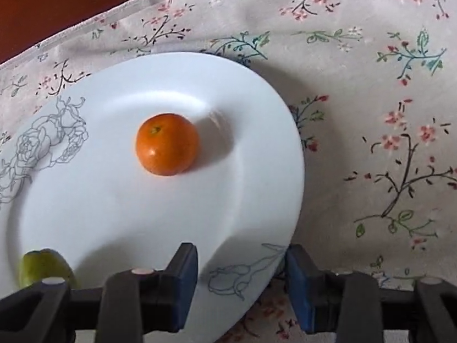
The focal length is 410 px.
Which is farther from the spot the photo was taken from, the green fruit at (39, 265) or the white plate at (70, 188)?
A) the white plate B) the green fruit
A
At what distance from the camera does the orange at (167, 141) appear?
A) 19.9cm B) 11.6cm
A
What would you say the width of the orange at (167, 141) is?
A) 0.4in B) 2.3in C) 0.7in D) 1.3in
D
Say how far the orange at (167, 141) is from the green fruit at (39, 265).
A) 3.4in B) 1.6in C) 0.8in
A
